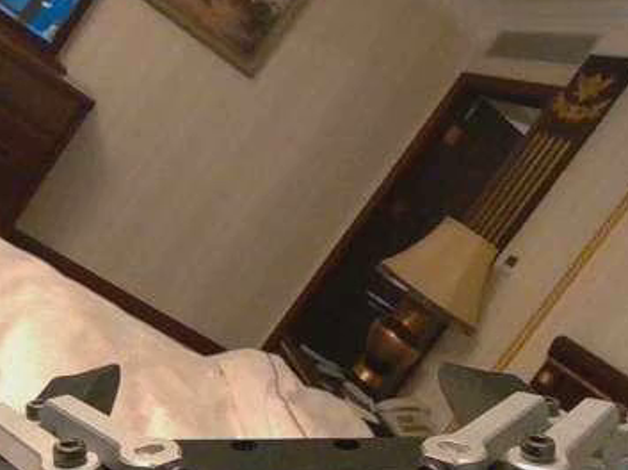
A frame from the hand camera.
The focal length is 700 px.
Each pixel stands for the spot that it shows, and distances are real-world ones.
Straight-line distance, the spot at (522,136) to the spot at (100,56): 2.0 m.
In this image, the depth of the spot at (169,282) is roughly 3.6 m.
In camera coordinates, the spot at (290,152) has a depth of 3.6 m.
Seen from the camera, the spot at (100,56) lies at a depth of 3.1 m.
Between the spot at (290,152) and the spot at (324,387), the distance is 1.6 m.
The z-distance from the camera to the spot at (255,316) is 3.8 m.
How much farther the spot at (522,136) is than the spot at (324,387) from the camera: 0.9 m.
